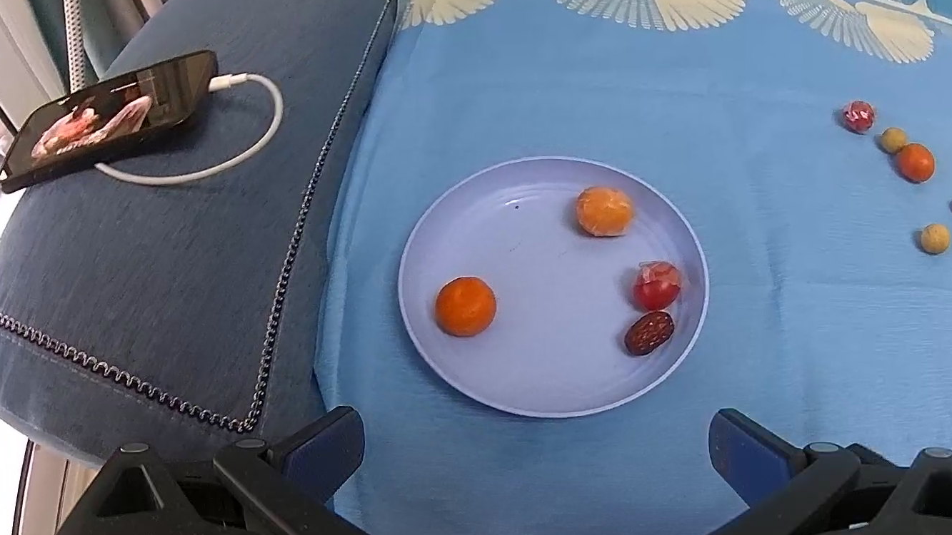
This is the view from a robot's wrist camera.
(1) If the phone drifted to the right in the image, would it gain clearance from the red fruit seen at <656, 288>?
Solution: No
(2) Tallying items from right to left across the image, does the red fruit seen at <656, 288> get tallied before the phone?
Solution: Yes
(3) Using top-left origin pixel coordinates, which of the orange fruit seen at <466, 301> or the phone has the minimum vertical coordinate?
Solution: The phone
(4) If I poke the blue cloth seen at <843, 334> on its left side, will it slide toward the centre of the photo?
Solution: No
